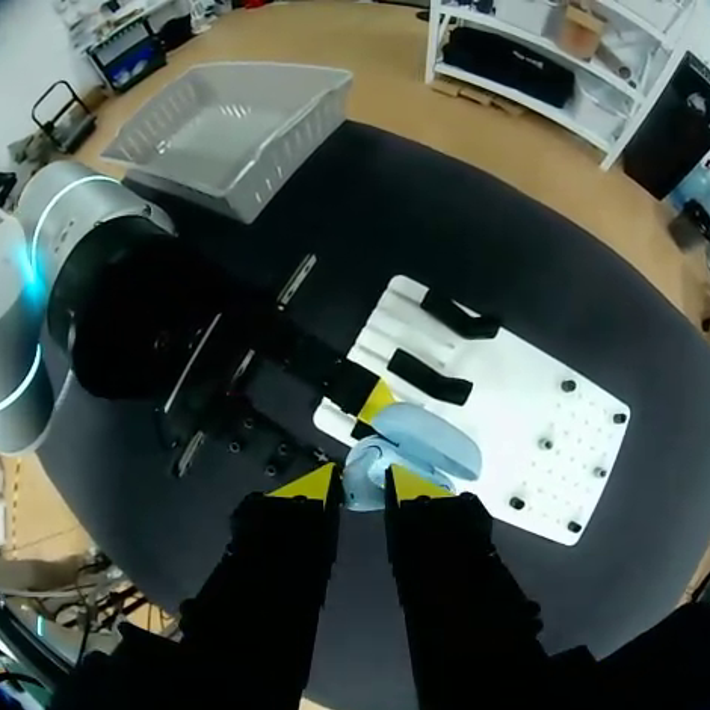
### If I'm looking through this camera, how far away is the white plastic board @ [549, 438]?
26.2 centimeters.

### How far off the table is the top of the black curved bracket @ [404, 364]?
4.2 centimeters.

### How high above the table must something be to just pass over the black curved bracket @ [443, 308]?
4.0 centimeters.

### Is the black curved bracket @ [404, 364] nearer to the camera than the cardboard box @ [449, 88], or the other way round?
The black curved bracket.

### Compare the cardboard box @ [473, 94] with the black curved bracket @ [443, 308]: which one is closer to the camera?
The black curved bracket.

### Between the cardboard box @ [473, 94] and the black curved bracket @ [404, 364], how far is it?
189.5 centimeters.

